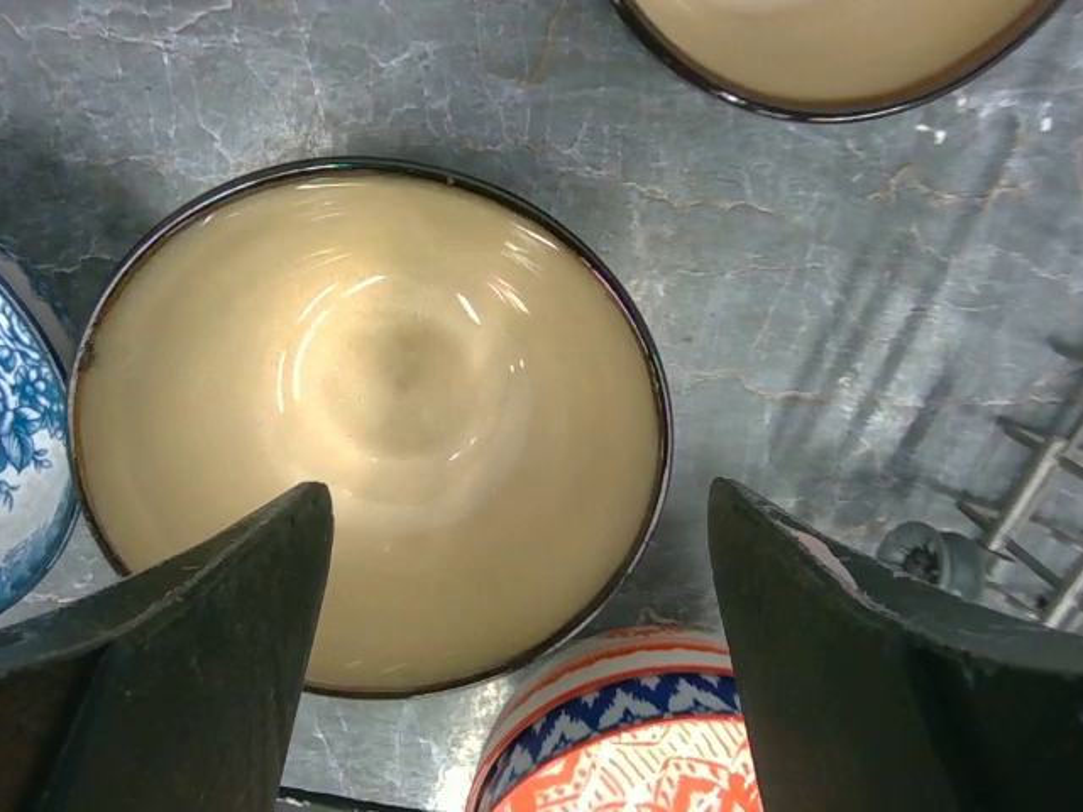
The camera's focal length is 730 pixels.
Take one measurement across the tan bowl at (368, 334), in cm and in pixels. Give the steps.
Real size ≈ 12.7 cm
Edges: (125, 261), (624, 574)
Apparent size = √((624 − 125)² + (574 − 261)²) = 589 px
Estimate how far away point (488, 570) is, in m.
0.198
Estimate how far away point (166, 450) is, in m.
0.169
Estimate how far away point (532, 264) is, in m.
0.156
